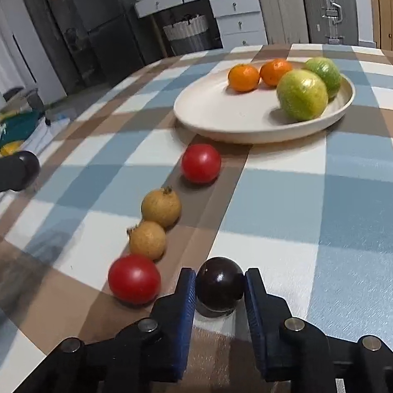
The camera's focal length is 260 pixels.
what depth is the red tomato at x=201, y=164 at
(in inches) roughly 7.6in
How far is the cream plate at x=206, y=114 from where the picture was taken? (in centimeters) roughly 28.1cm
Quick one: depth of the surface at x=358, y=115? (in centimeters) roughly 22.1cm
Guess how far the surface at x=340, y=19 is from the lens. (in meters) roughly 1.396m
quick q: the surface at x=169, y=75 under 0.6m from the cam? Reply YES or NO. YES
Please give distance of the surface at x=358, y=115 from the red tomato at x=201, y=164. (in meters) roughly 0.177m
